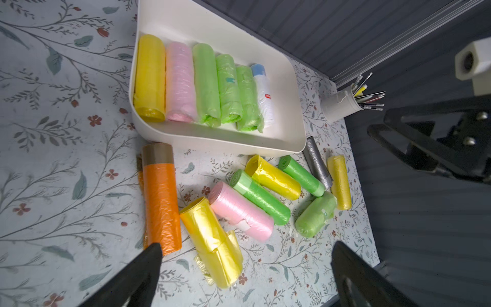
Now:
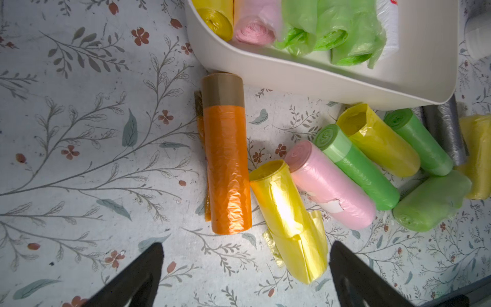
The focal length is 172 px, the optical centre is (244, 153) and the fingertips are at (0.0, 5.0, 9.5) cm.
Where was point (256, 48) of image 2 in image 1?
[182, 125]
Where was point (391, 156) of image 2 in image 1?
[280, 186]
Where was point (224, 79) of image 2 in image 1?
[158, 147]
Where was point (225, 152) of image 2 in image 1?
[159, 194]
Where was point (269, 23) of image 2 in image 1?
[187, 113]
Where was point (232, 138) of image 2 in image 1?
[164, 184]
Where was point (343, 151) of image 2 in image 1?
[246, 186]
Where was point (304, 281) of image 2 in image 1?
[224, 284]
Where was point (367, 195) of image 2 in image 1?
[267, 214]
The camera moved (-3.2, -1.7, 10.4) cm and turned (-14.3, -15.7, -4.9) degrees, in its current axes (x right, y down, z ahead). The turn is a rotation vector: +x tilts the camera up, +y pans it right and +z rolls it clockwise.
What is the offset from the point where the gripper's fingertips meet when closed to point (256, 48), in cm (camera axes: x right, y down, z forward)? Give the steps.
Same point in image 1: (182, 125)
Lens distortion: small, but non-square pixels can throw off triangulation
Depth by eye ≈ 21.1 cm
Right of the camera ≈ 1.4 cm
Down from the camera ≈ -12.1 cm
Offset = (right, down, depth) − fingertips = (1.4, -12.1, 21.1) − (0.0, 5.0, 9.5) = (1.4, -17.1, 11.6) cm
Between the fingers? no
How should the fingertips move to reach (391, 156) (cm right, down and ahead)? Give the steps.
Same point in image 1: (280, 186)
Lens distortion: small
Without the rotation = (280, 186) rotated by (14.3, 15.7, 4.9) degrees = (331, 149)
Shift in x = 331 − 391 = -60 px
Pixels from centre = 331 − 244 = 87 px
Depth = (focal length × move right − pixels from centre × move ahead) / shift = (172 × (-3.2) − 87 × 10.4) / (-60) = (-550.4 − 904.8) / (-60) = -1455.2 / (-60) = 24.3 cm
Right of the camera = (x − centre x) × depth / focal length = (391 − 244) × 24.3 / 172 = 20.8 cm
Down from the camera = (y − centre y) × depth / focal length = (156 − 153) × 24.3 / 172 = 0.4 cm
Offset = (right, down, depth) − fingertips = (20.8, 0.4, 24.3) − (0.0, 5.0, 9.5) = (20.8, -4.6, 14.8) cm
Between the fingers? no
